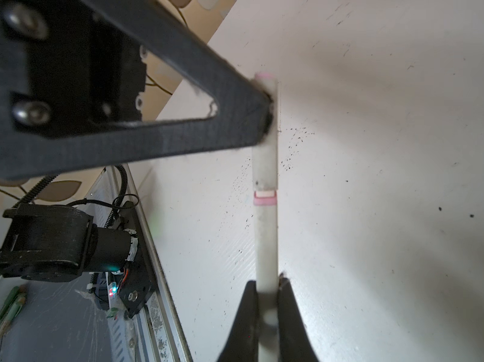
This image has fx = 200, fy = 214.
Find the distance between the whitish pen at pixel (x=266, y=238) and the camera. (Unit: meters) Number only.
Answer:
0.08
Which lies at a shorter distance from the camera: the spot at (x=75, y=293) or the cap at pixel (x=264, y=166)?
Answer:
cap at pixel (x=264, y=166)
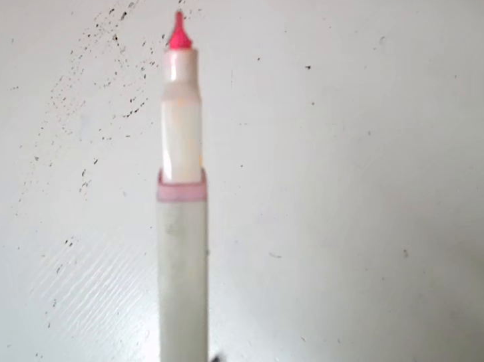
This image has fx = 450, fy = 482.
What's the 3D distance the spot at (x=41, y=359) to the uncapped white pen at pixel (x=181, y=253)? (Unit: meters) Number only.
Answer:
0.18
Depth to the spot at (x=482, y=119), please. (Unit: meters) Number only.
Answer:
0.18
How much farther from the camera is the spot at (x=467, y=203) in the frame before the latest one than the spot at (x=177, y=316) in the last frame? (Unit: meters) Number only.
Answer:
0.06
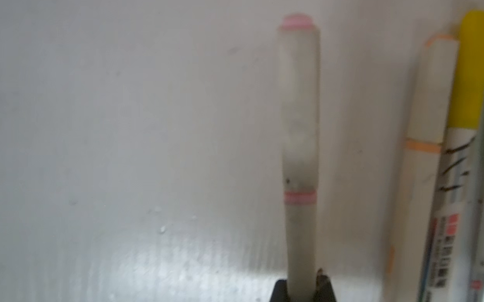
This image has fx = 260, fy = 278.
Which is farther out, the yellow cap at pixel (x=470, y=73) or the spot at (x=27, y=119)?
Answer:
spot at (x=27, y=119)
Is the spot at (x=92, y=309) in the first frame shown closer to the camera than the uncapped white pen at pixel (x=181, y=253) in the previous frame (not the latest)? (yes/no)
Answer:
No
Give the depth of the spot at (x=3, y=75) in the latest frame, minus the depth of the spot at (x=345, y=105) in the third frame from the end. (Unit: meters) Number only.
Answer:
-0.09
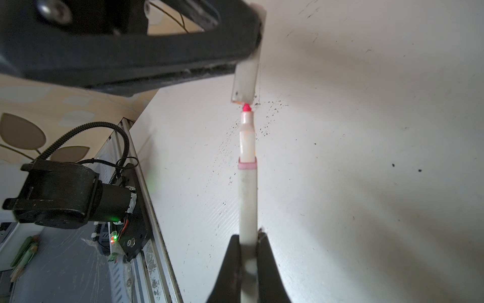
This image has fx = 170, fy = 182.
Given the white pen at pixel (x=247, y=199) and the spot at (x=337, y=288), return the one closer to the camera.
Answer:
white pen at pixel (x=247, y=199)
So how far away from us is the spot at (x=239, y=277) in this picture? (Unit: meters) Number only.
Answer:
0.06
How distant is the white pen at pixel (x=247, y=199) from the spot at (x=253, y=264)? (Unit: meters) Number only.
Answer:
0.03
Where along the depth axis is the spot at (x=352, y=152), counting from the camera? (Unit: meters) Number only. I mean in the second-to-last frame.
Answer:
0.10
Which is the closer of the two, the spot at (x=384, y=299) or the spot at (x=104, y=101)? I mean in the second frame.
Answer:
spot at (x=384, y=299)
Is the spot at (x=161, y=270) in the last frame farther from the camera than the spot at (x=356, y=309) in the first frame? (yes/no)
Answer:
Yes
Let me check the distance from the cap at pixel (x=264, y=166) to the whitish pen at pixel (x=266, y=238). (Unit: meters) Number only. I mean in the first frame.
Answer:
0.03
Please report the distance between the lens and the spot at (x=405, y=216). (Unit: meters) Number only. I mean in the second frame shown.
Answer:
0.18
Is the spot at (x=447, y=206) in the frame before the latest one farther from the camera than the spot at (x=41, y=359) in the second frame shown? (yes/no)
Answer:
No
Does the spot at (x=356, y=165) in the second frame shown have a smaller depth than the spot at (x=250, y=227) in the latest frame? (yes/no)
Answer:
No
